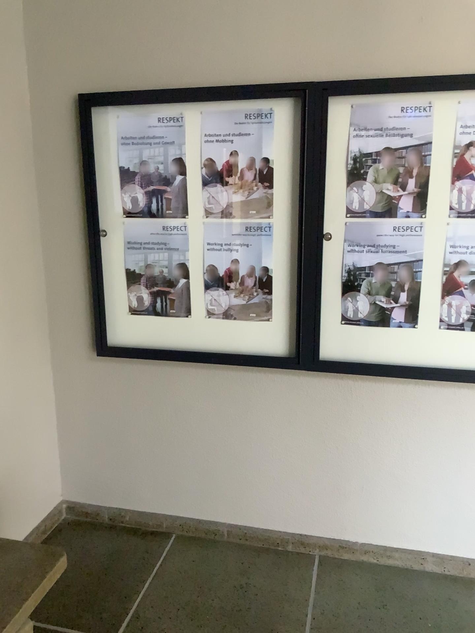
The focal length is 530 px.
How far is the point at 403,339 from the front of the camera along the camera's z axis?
2.13 metres

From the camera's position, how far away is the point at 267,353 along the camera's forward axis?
2283mm

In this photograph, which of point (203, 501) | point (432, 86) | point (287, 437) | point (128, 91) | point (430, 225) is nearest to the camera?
point (432, 86)

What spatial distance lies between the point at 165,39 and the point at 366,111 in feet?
2.75

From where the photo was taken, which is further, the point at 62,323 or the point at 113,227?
the point at 62,323

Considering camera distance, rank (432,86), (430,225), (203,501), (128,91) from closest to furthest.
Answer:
(432,86)
(430,225)
(128,91)
(203,501)

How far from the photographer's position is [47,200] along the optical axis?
93.1 inches

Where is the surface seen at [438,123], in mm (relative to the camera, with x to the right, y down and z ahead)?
(729, -673, 1922)

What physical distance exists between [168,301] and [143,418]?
1.92 feet

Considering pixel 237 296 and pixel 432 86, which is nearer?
pixel 432 86

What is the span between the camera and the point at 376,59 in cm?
194

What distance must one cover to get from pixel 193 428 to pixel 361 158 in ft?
4.52

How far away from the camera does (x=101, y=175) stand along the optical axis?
2244 mm

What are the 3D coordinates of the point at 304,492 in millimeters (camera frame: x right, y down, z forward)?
(304, 820, 2383)

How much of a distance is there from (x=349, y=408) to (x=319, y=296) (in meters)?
0.50

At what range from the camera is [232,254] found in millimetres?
2223

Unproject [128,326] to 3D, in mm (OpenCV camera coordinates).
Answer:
(-487, 76, 2398)

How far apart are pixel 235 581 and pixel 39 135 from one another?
6.79 ft

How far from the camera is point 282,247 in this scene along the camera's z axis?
7.11 ft

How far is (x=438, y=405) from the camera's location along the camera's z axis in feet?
7.11

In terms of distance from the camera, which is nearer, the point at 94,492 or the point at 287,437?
the point at 287,437

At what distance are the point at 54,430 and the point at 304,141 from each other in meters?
1.78

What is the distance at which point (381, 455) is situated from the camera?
2.26 metres
